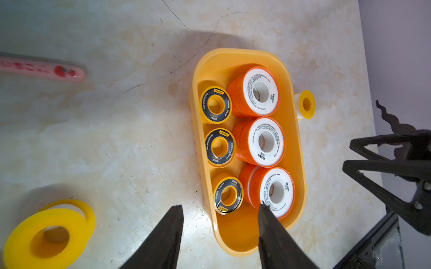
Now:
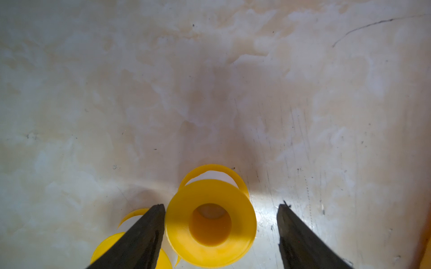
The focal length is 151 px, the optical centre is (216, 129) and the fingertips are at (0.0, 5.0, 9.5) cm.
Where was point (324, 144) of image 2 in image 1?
[130, 155]
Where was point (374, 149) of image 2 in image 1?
[159, 146]
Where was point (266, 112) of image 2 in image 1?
[83, 153]
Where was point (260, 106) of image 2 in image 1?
[77, 151]
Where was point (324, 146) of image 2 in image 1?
[130, 156]
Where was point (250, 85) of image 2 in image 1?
[65, 140]
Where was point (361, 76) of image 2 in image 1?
[135, 114]
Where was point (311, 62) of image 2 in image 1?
[102, 116]
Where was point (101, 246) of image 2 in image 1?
out of view
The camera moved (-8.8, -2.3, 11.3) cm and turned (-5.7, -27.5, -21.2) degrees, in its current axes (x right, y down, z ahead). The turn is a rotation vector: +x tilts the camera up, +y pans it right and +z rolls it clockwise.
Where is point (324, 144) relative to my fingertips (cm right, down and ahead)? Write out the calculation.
Match in image 1: (130, 155)
Lens distortion: small
Without the rotation = (130, 155) rotated by (5.7, 27.5, 21.2) degrees = (209, 121)
Disparity in x = 209 - 324 = -115 px
Pixels from centre = 209 - 216 = -7 px
Depth = (focal length * move right - pixels from centre * move ahead) / disparity = (151 * (-8.8) - (-7) * 11.3) / (-115) = (-1328.8 - (-79.1)) / (-115) = -1249.7 / (-115) = 10.9 cm
Right of the camera = (x - centre x) * depth / focal length = (324 - 216) * 10.9 / 151 = 7.8 cm
Down from the camera = (y - centre y) * depth / focal length = (144 - 129) * 10.9 / 151 = 1.1 cm
Offset = (right, down, depth) - fingertips = (7.8, 1.1, 10.9) - (0.0, 5.0, 9.5) = (7.8, -3.9, 1.4) cm
Would the fingertips close on that exact spot? no
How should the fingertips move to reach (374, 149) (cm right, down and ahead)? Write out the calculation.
Match in image 1: (159, 146)
Lens distortion: small
Without the rotation = (159, 146) rotated by (5.7, 27.5, 21.2) degrees = (233, 123)
Disparity in x = 233 - 374 = -141 px
Pixels from centre = 233 - 216 = 17 px
Depth = (focal length * move right - pixels from centre * move ahead) / disparity = (151 * (-8.8) - 17 * 11.3) / (-141) = (-1328.8 - 192.1) / (-141) = -1520.9 / (-141) = 10.8 cm
Right of the camera = (x - centre x) * depth / focal length = (374 - 216) * 10.8 / 151 = 11.3 cm
Down from the camera = (y - centre y) * depth / focal length = (149 - 129) * 10.8 / 151 = 1.4 cm
Offset = (right, down, depth) - fingertips = (11.3, 1.4, 10.8) - (0.0, 5.0, 9.5) = (11.3, -3.6, 1.3) cm
Would the fingertips close on that exact spot? no
